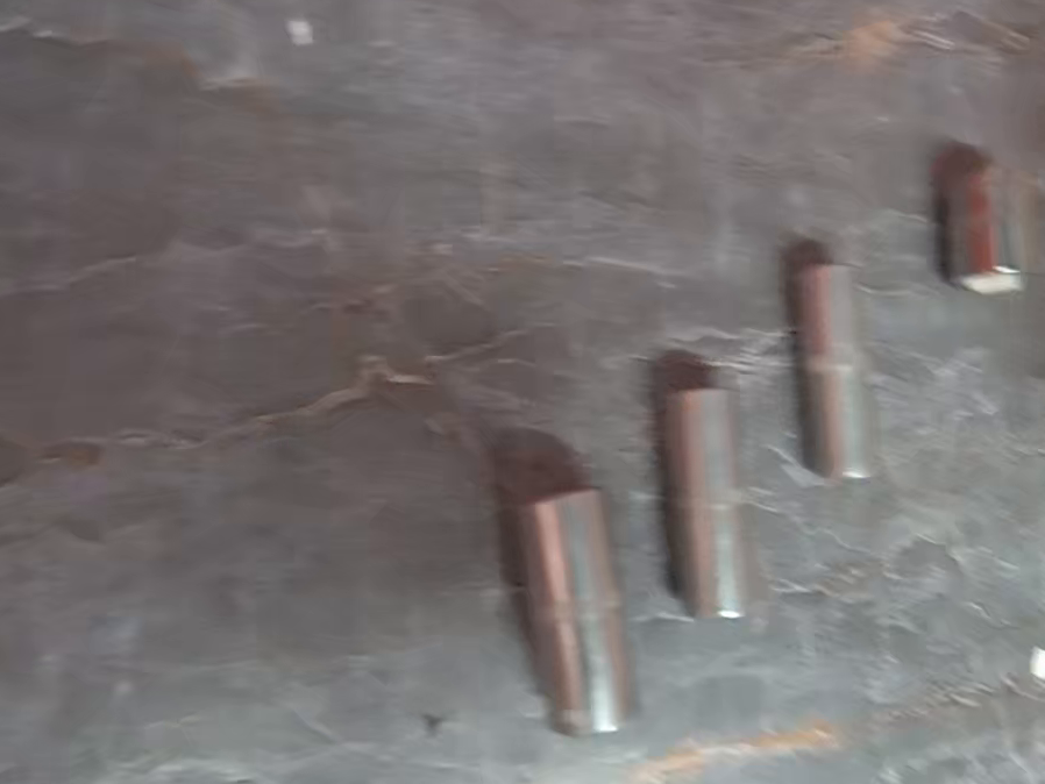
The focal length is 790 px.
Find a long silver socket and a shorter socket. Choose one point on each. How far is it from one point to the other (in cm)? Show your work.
Long silver socket: pixel (577, 638), depth ≈ 16.1 cm
Shorter socket: pixel (702, 423), depth ≈ 17.5 cm
Difference across the image ≈ 4.9 cm
Depth difference = 17.5 - 16.1 = 1.4 cm
Straight-line distance = sqrt(difference across the image^2 + depth difference^2) = sqrt(4.9^2 + 1.4^2) = 5.1 cm
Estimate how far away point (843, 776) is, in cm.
19.0
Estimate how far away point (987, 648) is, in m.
0.20
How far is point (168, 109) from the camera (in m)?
0.17
